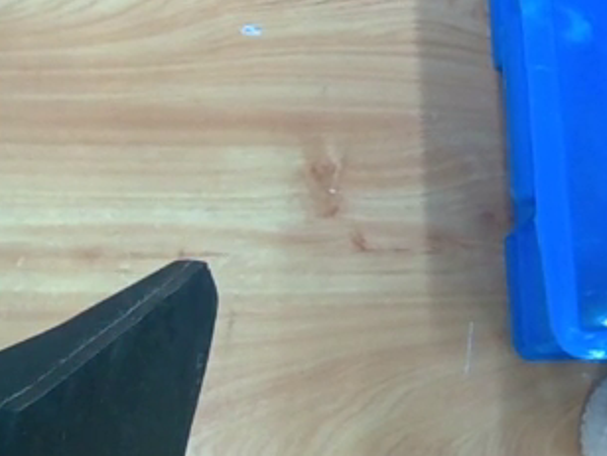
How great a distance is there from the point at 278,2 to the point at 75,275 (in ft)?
0.498

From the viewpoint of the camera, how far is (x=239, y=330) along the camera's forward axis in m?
0.372

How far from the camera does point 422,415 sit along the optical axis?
364 millimetres

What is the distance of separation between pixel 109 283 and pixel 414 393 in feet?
0.450

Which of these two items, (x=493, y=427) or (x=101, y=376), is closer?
(x=101, y=376)

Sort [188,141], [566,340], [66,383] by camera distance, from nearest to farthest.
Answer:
[66,383] < [566,340] < [188,141]

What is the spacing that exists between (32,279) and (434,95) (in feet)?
0.628

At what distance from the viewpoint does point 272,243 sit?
379mm

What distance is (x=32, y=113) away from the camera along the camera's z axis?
1.284ft

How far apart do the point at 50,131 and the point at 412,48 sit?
0.166 m

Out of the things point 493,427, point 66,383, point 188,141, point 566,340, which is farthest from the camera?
point 188,141

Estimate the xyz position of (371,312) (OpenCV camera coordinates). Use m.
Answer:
(0.031, 0.037, 0.373)

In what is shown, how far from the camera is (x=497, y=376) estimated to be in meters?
0.367

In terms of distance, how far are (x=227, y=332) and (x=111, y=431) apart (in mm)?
261

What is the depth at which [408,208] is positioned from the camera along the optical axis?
382 mm

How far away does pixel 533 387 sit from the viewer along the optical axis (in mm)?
366

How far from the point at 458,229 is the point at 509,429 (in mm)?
90

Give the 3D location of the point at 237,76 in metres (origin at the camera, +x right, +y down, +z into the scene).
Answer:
(-0.029, -0.069, 0.395)

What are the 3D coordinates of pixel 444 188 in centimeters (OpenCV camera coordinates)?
(6.5, -1.8, 38.4)

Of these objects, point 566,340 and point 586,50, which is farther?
point 586,50

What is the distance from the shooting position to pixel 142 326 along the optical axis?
0.122m

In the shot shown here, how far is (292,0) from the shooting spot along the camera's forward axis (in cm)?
40.2

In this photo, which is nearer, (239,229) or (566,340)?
(566,340)
